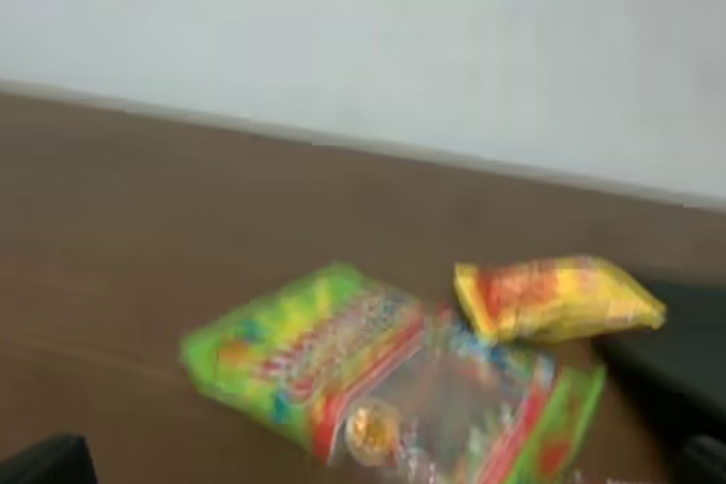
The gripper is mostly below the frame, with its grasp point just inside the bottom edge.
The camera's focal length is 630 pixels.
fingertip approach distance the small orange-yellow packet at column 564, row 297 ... 10 inches
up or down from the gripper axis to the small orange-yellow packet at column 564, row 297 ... down
